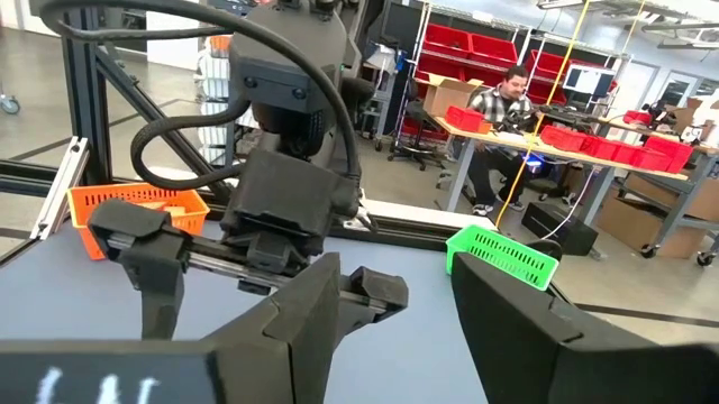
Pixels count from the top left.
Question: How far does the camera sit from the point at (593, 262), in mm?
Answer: 2635 mm

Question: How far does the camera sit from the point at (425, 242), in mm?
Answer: 625 mm

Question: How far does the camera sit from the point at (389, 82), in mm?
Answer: 3551 mm

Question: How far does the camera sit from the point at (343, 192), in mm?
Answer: 192 mm

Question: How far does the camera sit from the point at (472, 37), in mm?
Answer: 3496 mm

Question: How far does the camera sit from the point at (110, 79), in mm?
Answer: 482 mm

